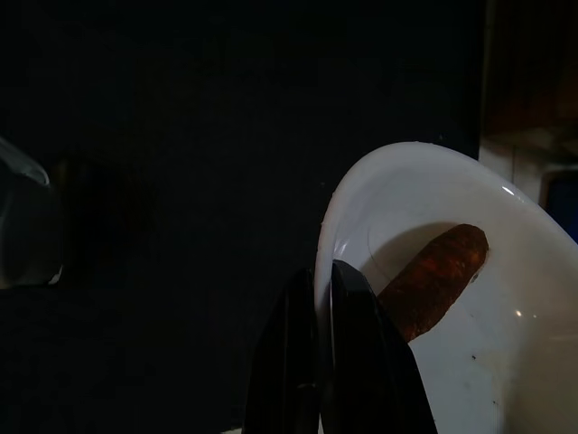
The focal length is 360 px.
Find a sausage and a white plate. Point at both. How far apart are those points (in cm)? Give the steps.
Sausage: at (434, 280), depth ≈ 13.8 cm
White plate: at (470, 361), depth ≈ 15.6 cm
Gap in the image plane ≈ 4.5 cm
Depth gap = 15.6 - 13.8 = 1.8 cm
Distance = √(gap in the image plane² + depth gap²) = √(4.5² + 1.8²) = 4.8 cm
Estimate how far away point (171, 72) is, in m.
0.547
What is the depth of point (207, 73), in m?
0.563
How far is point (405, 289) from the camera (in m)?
0.130
